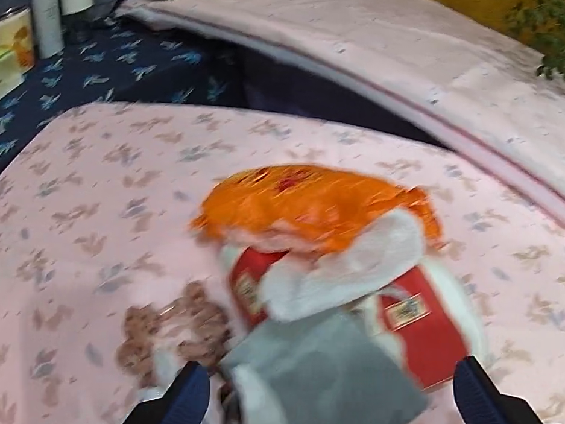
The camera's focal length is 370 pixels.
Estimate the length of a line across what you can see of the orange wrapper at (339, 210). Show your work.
Real span ≈ 17.5 cm
Endpoints: (202, 203), (435, 215)
Span in the image = sqrt((435 - 202)^2 + (215 - 203)^2) = 233 px
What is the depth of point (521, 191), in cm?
37.9
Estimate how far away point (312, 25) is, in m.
0.53
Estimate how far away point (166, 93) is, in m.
0.54
